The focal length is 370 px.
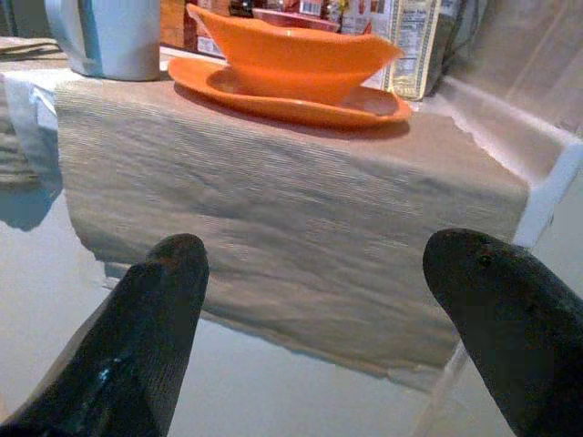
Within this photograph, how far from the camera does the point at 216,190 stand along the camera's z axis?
0.266 metres

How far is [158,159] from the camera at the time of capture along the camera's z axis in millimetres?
267

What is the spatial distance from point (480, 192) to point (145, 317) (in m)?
0.206

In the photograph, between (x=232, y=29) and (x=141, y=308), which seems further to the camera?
(x=232, y=29)

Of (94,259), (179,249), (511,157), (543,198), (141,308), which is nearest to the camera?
(141,308)

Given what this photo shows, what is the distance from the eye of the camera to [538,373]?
6.4 centimetres

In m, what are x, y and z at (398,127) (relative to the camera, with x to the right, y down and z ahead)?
(0.087, -0.070, 0.296)

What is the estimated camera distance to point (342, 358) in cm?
31.3

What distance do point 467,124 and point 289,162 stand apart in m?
0.216

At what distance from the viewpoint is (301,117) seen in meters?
0.251

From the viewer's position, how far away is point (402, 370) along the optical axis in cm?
29.7

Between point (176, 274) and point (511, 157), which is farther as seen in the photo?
point (511, 157)

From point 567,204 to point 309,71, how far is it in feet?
0.620

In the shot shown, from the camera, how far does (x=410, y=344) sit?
0.280m

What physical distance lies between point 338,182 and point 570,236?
0.137 metres

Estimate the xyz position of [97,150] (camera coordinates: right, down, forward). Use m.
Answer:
(-0.145, -0.048, 0.276)

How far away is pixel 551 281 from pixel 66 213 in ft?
1.267

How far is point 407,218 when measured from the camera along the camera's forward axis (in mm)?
233

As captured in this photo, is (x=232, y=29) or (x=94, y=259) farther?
(x=94, y=259)

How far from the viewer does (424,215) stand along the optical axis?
0.752 ft

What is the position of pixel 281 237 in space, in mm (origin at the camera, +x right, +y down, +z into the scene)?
(-7, 17, 269)

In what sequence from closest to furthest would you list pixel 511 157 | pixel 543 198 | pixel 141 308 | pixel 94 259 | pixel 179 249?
pixel 141 308 → pixel 179 249 → pixel 543 198 → pixel 511 157 → pixel 94 259

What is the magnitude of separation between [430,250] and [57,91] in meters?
0.290
